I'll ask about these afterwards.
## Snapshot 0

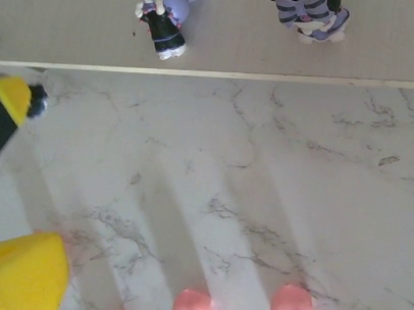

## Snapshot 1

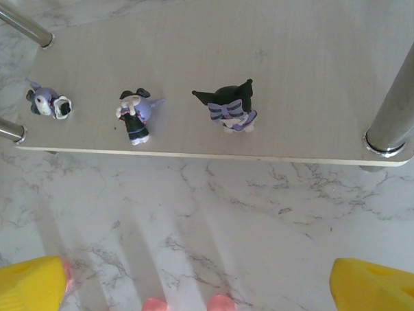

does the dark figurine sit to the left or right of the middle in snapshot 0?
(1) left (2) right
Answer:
(2) right
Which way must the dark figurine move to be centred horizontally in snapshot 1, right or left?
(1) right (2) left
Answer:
(1) right
